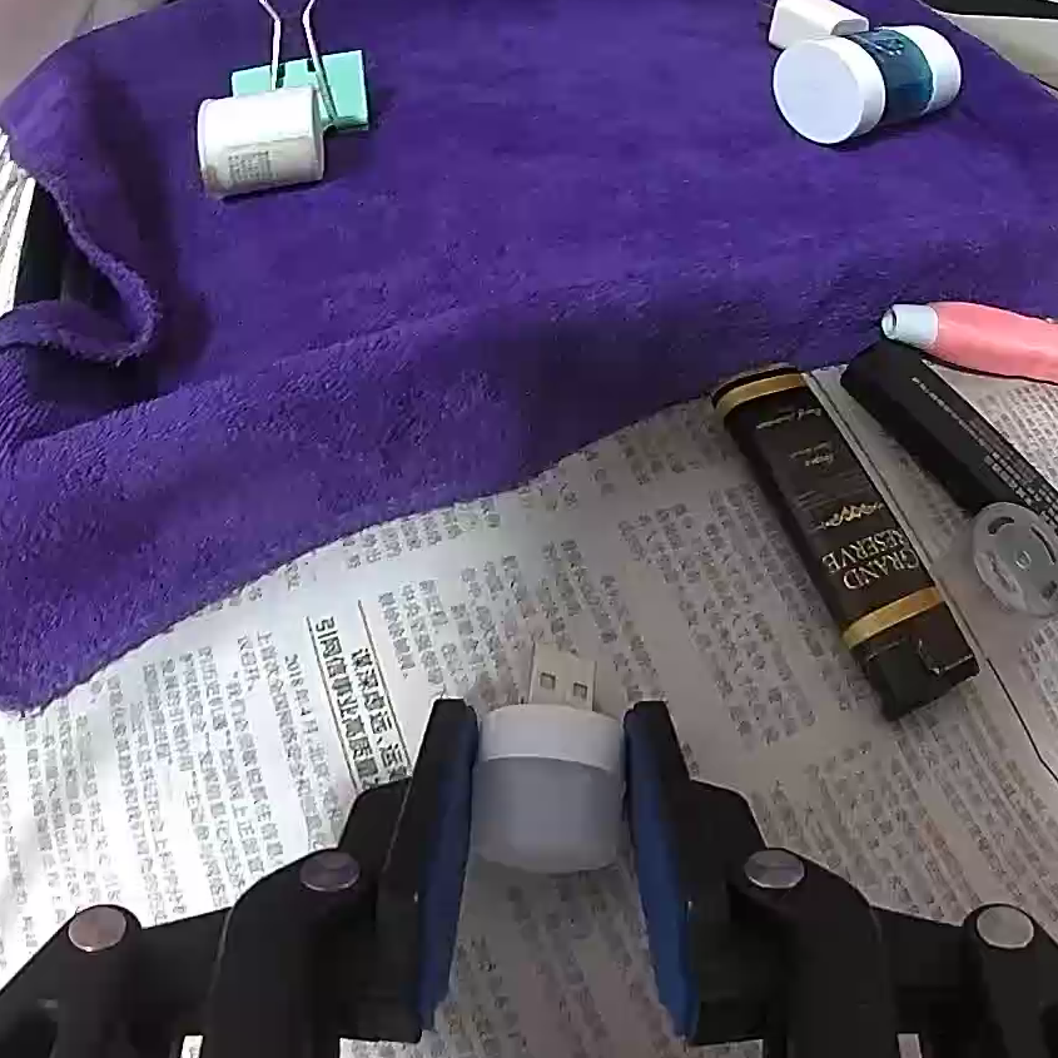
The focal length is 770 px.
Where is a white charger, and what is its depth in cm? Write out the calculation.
Pixel: (547, 758)
Edges: (478, 754), (623, 763)
Size in the image = √((623 − 478)² + (763 − 754)²) = 145 px
True size ≈ 2.1 cm
Distance from the camera = focal length × true size ÷ size in the image = 770 × 2.1 ÷ 145 = 11.2 cm
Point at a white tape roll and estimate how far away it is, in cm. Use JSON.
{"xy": [256, 142], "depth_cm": 17.0}
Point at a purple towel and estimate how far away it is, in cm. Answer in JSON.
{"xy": [575, 222], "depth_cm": 18.6}
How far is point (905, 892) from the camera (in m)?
0.112
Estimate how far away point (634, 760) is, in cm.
10.6
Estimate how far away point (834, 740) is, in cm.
12.8
